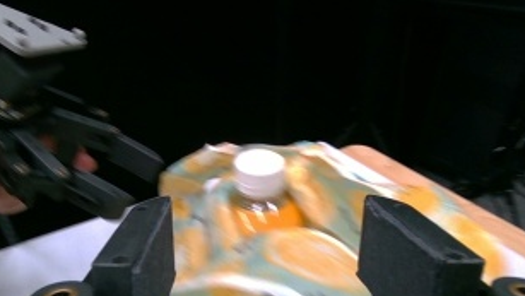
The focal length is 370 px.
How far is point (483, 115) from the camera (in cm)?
135.8
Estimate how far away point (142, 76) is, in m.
1.09
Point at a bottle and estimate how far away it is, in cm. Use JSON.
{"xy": [262, 202], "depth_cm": 23.1}
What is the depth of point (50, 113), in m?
0.27
